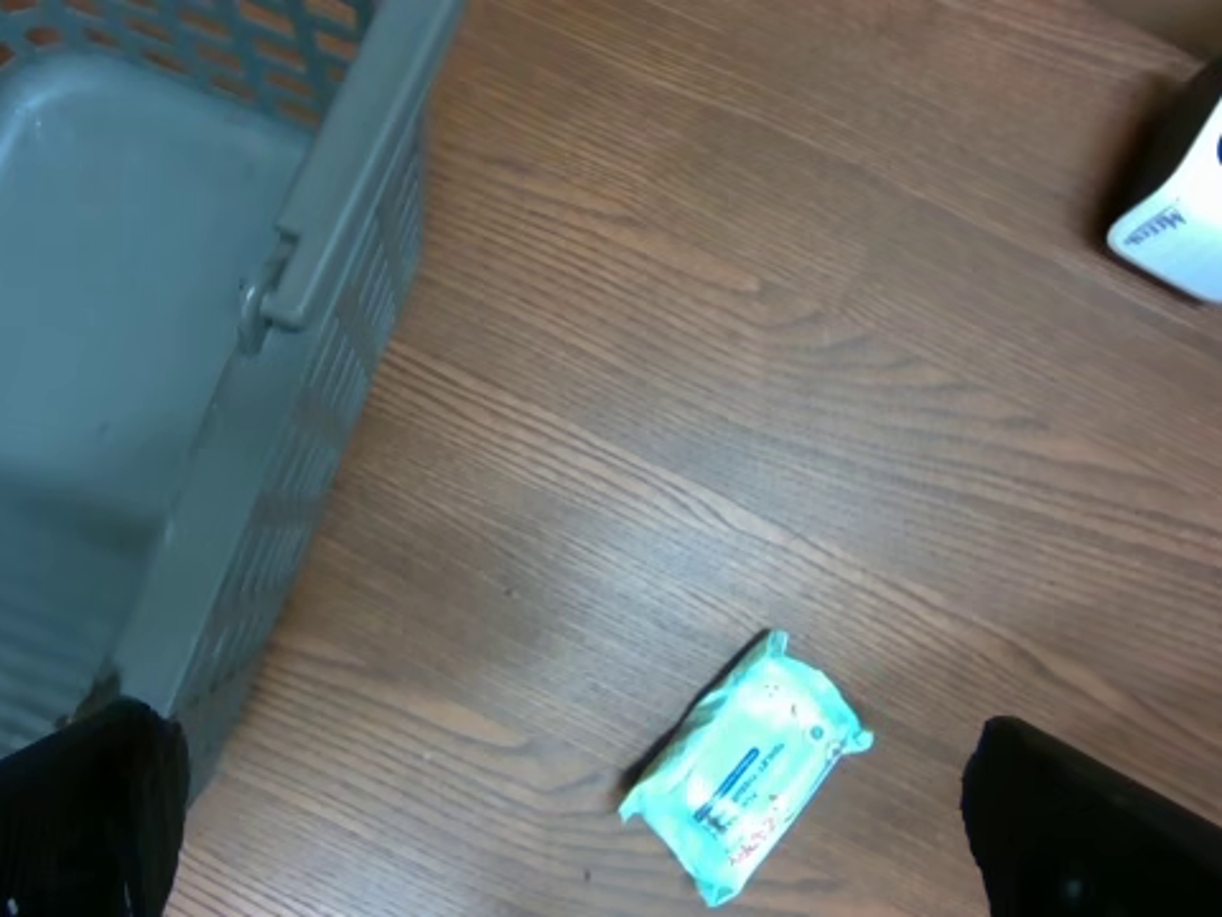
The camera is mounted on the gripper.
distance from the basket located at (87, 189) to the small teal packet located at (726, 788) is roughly 46.1 cm
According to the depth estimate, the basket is 44.1 cm from the camera.
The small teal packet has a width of 7.2 cm.
